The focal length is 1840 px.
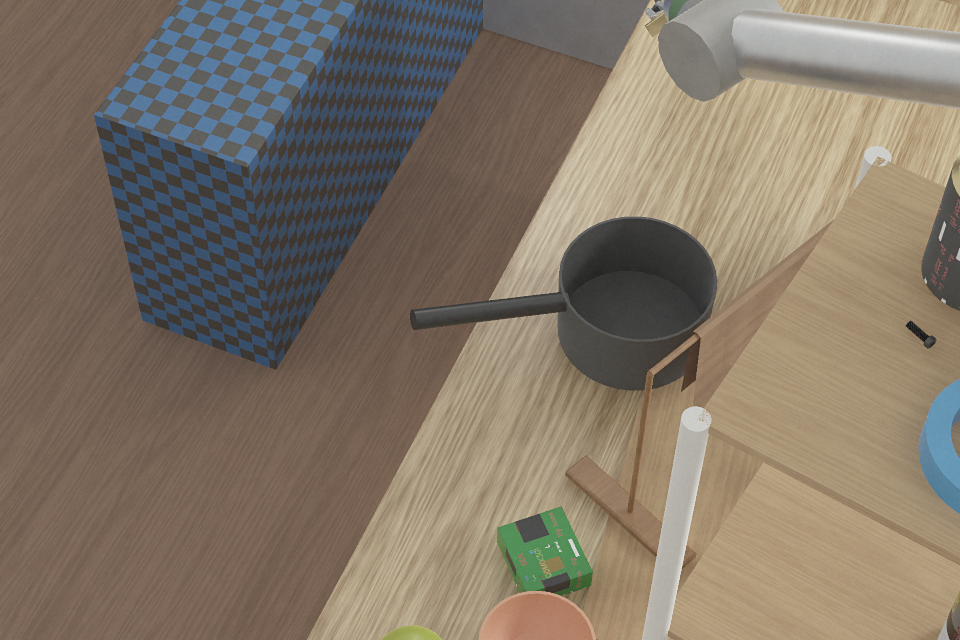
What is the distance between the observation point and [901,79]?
1.84 m

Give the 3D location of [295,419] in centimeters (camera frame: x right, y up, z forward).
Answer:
(-27.9, -15.1, 277.9)

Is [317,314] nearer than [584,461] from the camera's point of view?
No

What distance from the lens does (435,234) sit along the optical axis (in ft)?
9.82

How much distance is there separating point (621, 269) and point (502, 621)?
47.0 cm

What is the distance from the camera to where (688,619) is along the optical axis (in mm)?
1489

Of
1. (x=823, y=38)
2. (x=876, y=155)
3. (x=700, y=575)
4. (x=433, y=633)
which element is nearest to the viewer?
(x=876, y=155)

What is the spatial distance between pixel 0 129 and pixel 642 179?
1387mm

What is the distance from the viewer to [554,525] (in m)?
1.86

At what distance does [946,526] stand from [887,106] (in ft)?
3.77

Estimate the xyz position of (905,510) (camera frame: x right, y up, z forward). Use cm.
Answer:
(27.8, -12.4, 120.0)

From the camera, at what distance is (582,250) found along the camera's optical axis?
6.649ft

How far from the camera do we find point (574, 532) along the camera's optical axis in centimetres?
189.6

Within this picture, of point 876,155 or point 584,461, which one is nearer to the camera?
point 876,155

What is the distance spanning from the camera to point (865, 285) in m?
1.31

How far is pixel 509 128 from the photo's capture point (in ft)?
10.28

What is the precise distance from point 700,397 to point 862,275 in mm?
503
